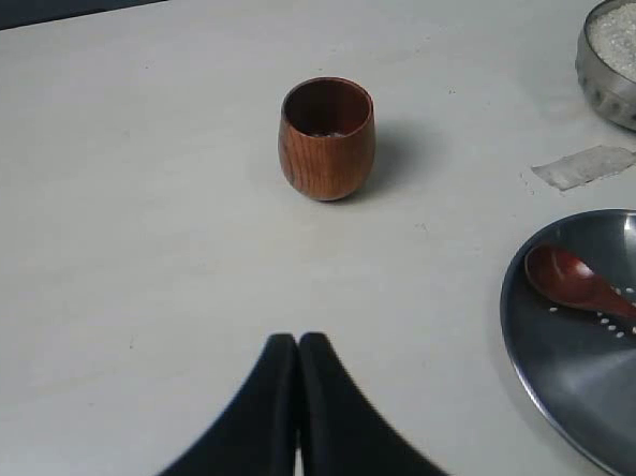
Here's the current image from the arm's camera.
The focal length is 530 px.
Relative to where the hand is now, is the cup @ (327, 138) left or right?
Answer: Right.
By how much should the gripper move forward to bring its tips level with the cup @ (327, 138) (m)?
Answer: 0.26m.
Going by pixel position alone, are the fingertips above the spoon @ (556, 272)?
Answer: No.
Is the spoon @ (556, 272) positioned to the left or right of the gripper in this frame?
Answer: Right.
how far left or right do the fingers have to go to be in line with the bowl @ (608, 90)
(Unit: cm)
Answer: 26cm right.
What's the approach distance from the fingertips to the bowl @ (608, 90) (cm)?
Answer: 35cm.
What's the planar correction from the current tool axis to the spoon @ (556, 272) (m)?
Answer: 0.18m right, 0.08m down.
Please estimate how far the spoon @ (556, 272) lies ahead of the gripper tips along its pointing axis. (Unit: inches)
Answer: 9in.
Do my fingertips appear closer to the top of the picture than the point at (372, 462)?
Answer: Yes.
